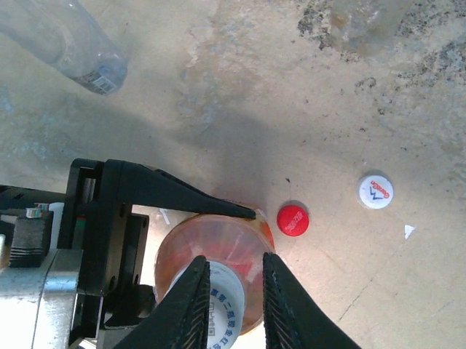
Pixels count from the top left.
Question: Reading the picture as a north-up map, is the fitted cap seen at 220,309 further south than the amber bottle seen at 219,243?
Answer: yes

Question: Suppose the lens is sharp at the distance of the fitted cap seen at 220,309. Is the amber bottle seen at 219,243 blurry from being in front of the focus or behind the focus?
Answer: behind the focus

Question: If a ripple spread out evenly in all directions from the camera, which object would it pass second, the amber bottle seen at 219,243 or the fitted cap seen at 220,309?
Answer: the amber bottle

